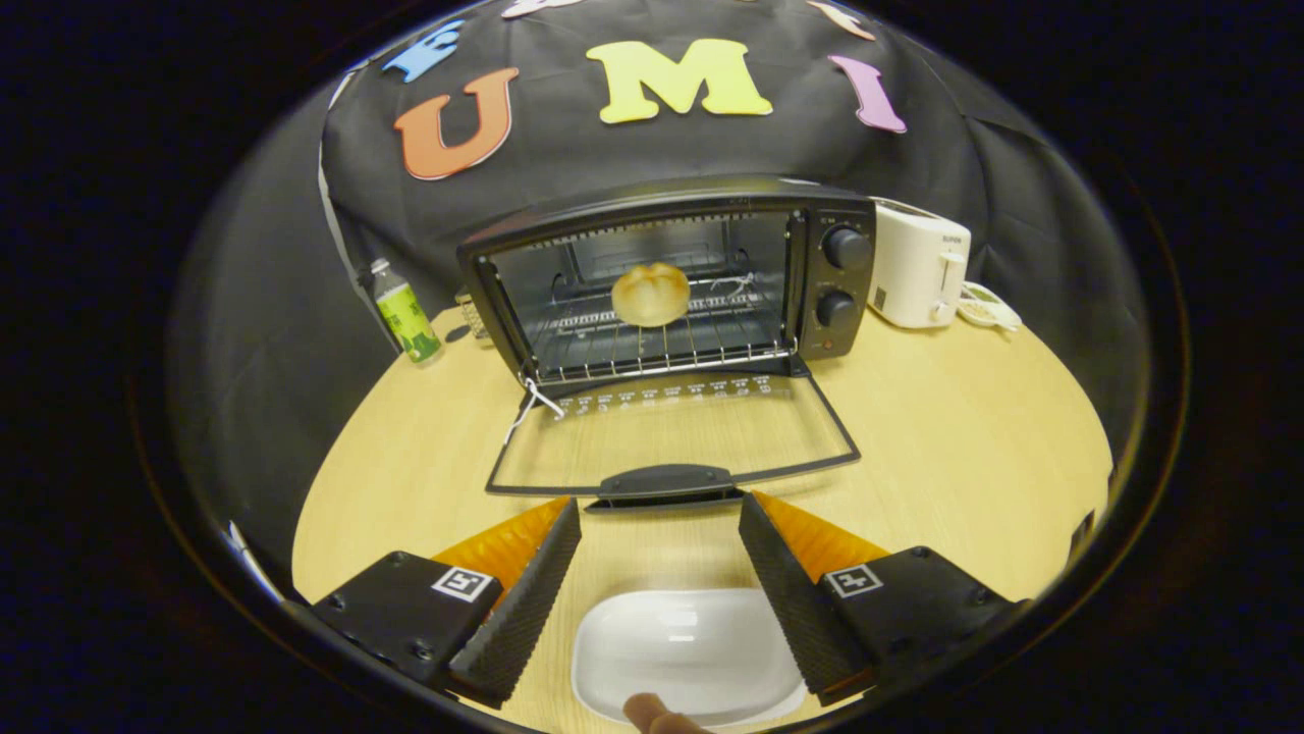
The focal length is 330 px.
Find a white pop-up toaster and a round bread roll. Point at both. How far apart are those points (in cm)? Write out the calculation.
White pop-up toaster: at (917, 265), depth: about 26.6 cm
Round bread roll: at (650, 294), depth: about 26.3 cm
Gap in the image plane: about 30.1 cm
Depth gap = 26.6 - 26.3 = 0.3 cm
Straight-line distance = sqrt(gap in the image plane^2 + depth gap^2) = sqrt(30.1^2 + 0.3^2) = 30.1 cm
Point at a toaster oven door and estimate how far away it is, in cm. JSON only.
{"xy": [672, 433], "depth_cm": 27.0}
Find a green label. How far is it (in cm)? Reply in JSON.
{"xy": [405, 311], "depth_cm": 36.9}
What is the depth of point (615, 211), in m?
0.192
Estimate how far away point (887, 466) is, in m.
0.208
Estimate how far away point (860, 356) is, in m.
0.316
